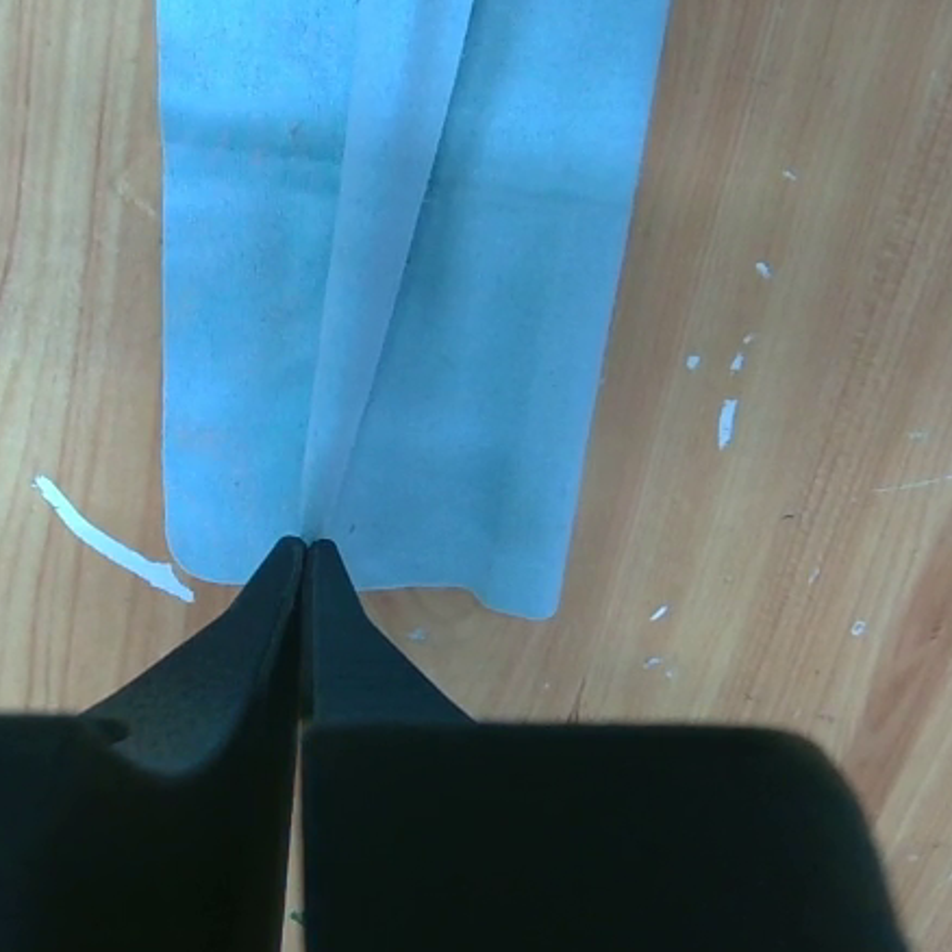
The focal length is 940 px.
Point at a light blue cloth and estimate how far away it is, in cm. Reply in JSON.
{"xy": [411, 64], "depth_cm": 13.3}
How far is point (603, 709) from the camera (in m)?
0.18
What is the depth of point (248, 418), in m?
0.15
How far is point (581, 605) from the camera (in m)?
0.17
